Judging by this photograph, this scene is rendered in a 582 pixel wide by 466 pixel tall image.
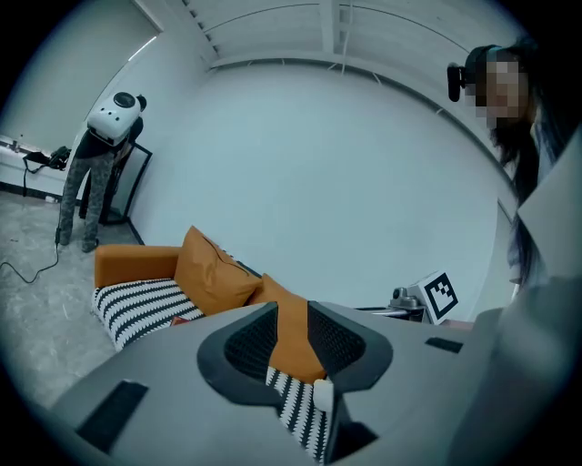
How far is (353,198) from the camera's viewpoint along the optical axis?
2.244ft

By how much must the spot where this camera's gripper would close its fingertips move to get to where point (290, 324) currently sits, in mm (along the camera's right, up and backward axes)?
(-7, -356, -457)

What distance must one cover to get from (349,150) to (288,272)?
0.785m

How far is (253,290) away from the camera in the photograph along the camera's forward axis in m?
0.611

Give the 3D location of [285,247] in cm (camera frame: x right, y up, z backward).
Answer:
(-3.0, -6.9, -78.9)

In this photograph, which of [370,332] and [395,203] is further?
[395,203]

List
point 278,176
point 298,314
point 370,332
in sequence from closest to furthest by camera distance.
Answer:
point 370,332 → point 298,314 → point 278,176

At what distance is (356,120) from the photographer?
63.9 centimetres

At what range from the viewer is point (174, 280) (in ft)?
2.228

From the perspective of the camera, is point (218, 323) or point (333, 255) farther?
point (333, 255)

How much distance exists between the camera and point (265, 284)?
26.30 inches

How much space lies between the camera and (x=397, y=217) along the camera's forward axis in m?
0.635

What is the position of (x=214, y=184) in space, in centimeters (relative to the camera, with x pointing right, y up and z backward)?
(-56.2, 37.7, -90.8)

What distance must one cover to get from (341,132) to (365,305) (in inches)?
39.74

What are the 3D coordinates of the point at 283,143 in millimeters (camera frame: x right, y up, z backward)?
(-44, 574, -765)

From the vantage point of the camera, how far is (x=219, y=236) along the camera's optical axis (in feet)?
2.966

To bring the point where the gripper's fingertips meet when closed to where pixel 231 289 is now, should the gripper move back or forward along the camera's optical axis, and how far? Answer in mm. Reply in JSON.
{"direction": "forward", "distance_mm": 460}

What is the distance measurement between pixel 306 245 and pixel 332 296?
325 mm

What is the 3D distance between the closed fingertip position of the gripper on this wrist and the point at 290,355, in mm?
632

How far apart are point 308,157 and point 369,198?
41.2 cm

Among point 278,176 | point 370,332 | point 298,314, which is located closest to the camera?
point 370,332

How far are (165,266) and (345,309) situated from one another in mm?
933

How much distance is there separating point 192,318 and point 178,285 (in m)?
0.244

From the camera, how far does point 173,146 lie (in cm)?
98.5

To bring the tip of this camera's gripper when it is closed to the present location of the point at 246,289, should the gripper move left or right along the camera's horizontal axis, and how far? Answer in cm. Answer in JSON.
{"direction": "left", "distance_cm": 20.6}

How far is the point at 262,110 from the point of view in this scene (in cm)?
76.0
